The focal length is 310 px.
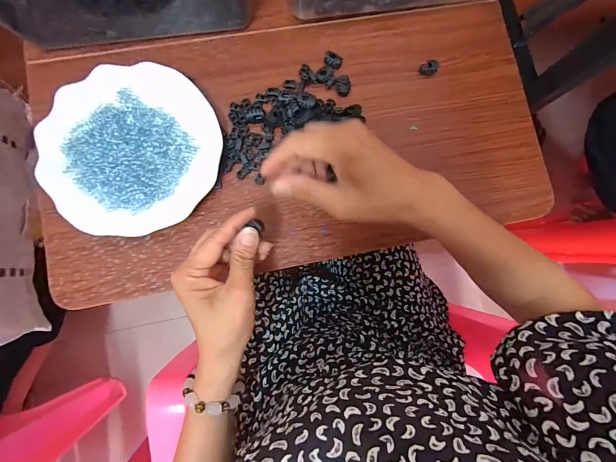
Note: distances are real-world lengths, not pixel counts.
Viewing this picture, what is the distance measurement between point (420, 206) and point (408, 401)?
0.480 ft

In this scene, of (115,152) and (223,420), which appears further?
(115,152)

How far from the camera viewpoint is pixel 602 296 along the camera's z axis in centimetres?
96.9

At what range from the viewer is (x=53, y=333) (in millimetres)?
618

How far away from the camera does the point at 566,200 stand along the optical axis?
2.794 feet

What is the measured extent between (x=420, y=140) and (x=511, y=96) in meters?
0.126

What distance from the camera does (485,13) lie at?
0.395 m

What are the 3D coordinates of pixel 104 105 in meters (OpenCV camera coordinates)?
(-0.222, -0.137, 0.338)

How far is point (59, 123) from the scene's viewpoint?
32.3 centimetres

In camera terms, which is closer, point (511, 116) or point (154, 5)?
point (154, 5)

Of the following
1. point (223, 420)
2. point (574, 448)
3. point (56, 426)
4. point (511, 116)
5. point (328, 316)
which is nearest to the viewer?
point (574, 448)

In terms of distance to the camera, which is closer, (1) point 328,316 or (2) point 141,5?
(2) point 141,5

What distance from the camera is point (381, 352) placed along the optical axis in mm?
368

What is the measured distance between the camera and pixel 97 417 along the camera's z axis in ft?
2.201

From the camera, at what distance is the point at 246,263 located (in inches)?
10.38

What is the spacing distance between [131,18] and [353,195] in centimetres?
31.8

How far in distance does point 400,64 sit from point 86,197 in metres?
0.393

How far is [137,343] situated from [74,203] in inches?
26.12

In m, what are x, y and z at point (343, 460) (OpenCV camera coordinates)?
(0.023, 0.150, 0.202)

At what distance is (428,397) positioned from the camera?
233mm

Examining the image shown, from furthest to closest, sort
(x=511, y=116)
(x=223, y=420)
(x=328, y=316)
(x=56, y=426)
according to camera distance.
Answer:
1. (x=56, y=426)
2. (x=328, y=316)
3. (x=511, y=116)
4. (x=223, y=420)

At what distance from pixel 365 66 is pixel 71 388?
0.892 metres

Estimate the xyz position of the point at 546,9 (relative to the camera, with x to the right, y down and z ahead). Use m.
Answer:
(0.303, -0.280, 0.392)
